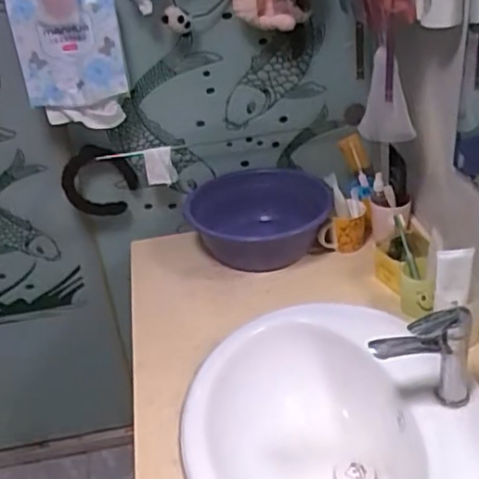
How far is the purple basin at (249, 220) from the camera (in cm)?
135.0
